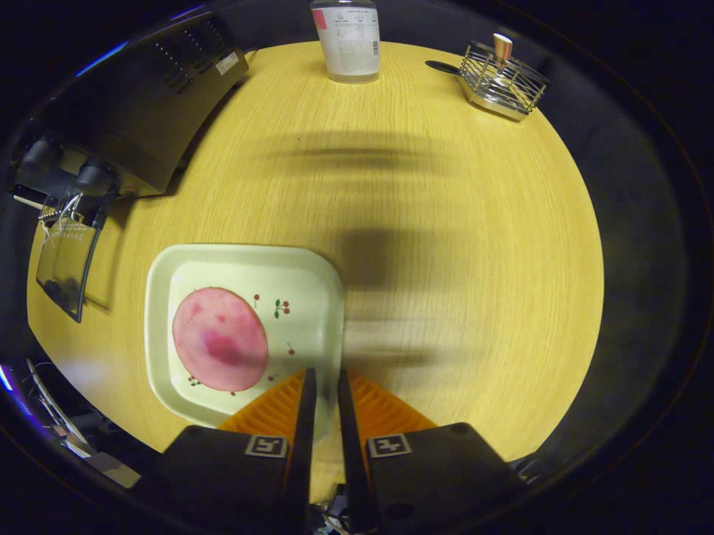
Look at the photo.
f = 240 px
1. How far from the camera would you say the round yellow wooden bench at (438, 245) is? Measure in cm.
15.6 centimeters.
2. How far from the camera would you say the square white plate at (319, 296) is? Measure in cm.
15.2 centimeters.
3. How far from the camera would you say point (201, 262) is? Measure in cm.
15.7 centimeters.
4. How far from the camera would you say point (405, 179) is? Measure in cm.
16.5 centimeters.
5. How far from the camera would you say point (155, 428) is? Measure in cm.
13.7 centimeters.
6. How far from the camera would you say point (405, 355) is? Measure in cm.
14.5 centimeters.
